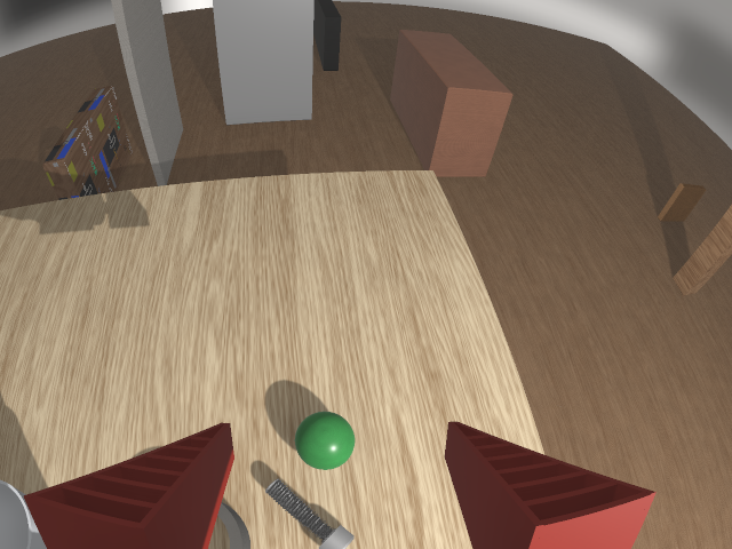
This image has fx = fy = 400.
Comparing point [572, 384] and point [536, 257], the more distant object is point [536, 257].
Of point [717, 394] and the ball at [325, 440], the camera is farther from point [717, 394].
The image puts point [557, 255] at a depth of 1492 mm.
The bolt at [307, 517] appears at a camera distance of 320 mm.
The segment joining the ball at [325, 440] and the bolt at [307, 517] has a length of 77 mm.
From the camera's viewpoint, the closer of point [471, 422] and point [575, 158] is point [471, 422].
From the lens, point [446, 55] is about 1603 mm away.
